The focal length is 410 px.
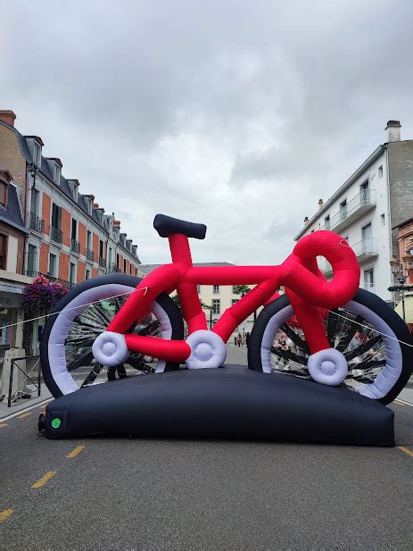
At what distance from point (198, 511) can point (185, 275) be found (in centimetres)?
483

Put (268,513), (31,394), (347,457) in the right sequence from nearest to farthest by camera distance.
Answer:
(268,513), (347,457), (31,394)

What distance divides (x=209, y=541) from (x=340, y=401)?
3.65 metres

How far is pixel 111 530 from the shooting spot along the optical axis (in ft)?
11.2

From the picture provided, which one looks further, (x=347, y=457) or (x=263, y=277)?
(x=263, y=277)

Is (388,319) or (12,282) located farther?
(12,282)

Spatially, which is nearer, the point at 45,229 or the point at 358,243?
the point at 45,229

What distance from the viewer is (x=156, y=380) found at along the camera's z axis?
668 centimetres

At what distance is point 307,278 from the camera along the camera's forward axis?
23.4 ft

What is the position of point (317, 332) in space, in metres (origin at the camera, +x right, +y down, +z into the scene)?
(2.01, 1.04, 7.47)

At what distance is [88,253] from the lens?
1219 inches

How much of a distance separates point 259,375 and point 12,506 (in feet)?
13.3

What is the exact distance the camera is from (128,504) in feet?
13.0

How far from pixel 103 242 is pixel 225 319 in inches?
1142

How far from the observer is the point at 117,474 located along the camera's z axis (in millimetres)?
4832

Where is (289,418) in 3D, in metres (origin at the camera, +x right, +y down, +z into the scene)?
(1.25, 2.15, 6.19)

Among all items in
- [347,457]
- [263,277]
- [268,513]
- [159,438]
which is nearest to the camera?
[268,513]

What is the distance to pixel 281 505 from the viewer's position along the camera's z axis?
3986mm

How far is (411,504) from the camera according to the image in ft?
13.4

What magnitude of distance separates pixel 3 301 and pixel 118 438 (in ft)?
47.8

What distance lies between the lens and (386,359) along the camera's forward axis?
24.4 feet

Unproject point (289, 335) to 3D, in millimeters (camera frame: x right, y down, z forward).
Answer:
(1629, 1174, 8078)

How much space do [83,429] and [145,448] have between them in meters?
1.12
